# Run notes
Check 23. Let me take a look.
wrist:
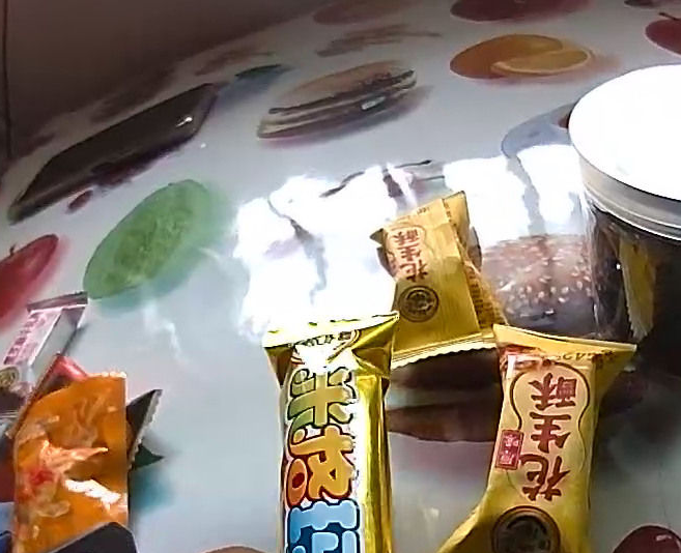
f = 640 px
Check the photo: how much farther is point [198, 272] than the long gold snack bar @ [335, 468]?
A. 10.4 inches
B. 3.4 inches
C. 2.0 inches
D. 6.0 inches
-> D
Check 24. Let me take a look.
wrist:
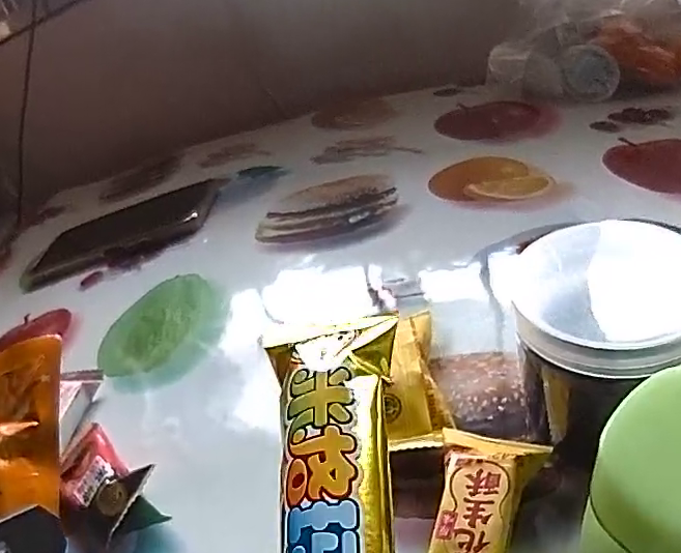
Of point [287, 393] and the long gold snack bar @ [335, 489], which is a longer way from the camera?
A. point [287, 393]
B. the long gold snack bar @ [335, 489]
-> A
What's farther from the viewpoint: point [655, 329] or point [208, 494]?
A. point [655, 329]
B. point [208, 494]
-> B
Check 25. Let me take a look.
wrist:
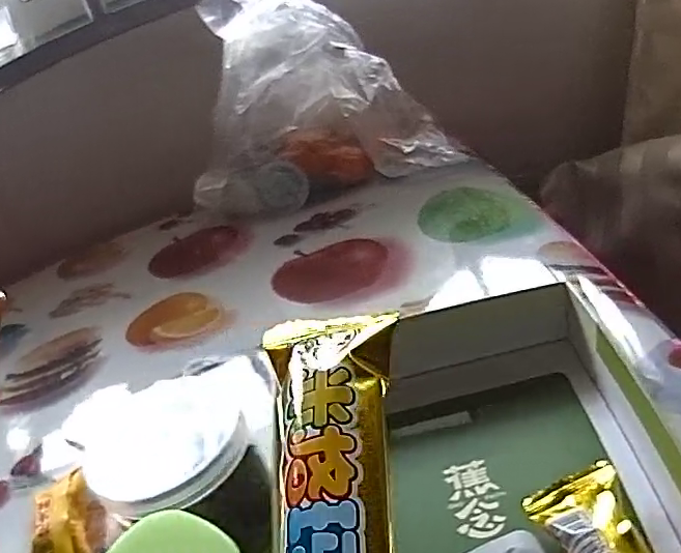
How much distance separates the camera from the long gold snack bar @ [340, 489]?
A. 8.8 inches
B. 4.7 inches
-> B
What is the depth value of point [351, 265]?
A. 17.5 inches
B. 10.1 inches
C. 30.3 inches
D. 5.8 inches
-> A
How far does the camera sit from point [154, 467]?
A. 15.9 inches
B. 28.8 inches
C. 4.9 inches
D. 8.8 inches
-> D
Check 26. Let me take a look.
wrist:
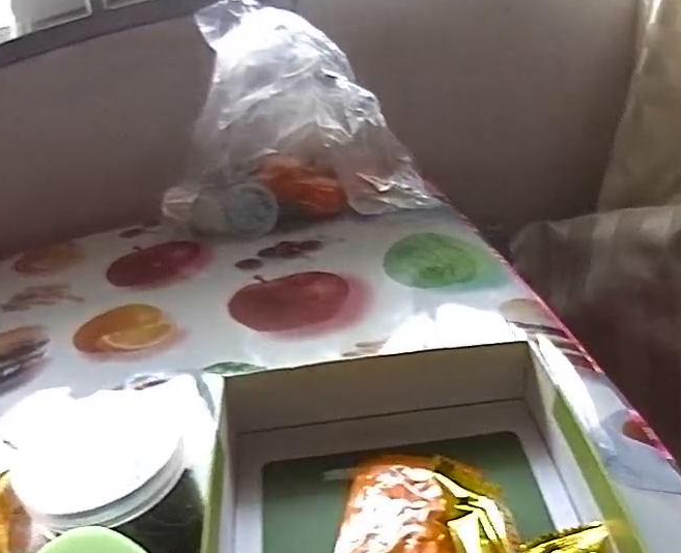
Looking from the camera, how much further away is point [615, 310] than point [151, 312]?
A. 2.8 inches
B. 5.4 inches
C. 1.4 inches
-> B
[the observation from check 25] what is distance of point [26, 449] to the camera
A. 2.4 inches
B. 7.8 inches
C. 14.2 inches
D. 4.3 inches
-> C
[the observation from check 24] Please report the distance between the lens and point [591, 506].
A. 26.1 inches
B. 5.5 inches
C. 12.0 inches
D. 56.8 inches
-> B
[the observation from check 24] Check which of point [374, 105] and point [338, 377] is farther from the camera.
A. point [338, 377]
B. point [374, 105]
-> B
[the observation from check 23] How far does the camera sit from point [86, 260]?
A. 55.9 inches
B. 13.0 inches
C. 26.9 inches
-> B
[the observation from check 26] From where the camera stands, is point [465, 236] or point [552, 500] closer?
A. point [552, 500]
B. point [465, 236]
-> A
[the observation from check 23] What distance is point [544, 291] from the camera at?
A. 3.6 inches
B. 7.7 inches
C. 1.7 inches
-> B
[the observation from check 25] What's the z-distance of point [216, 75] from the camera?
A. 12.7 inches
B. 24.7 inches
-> B
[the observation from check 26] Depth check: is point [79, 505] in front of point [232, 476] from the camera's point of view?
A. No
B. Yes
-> B
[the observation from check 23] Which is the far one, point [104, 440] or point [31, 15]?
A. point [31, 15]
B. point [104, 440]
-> A
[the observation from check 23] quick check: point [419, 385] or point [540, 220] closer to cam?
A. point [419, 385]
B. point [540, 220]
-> A
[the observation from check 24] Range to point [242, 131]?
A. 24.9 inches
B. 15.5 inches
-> A
